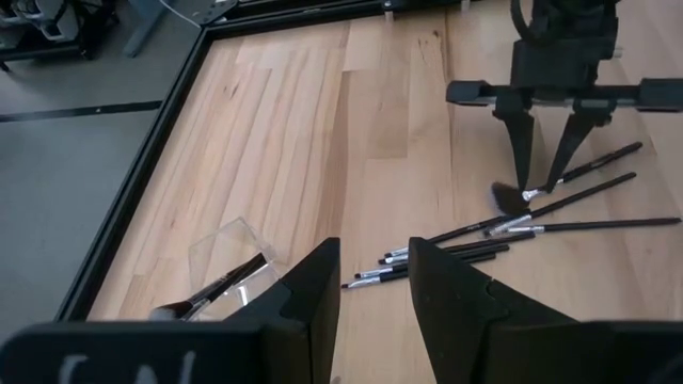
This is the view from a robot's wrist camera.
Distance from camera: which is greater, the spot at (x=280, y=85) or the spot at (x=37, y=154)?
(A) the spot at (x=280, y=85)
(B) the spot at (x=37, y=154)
(B) the spot at (x=37, y=154)

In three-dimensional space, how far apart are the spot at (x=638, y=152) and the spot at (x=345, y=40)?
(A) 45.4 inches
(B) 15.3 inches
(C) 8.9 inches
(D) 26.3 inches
(B) 15.3 inches

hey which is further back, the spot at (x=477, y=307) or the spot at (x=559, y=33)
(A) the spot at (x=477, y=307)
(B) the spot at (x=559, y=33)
(B) the spot at (x=559, y=33)

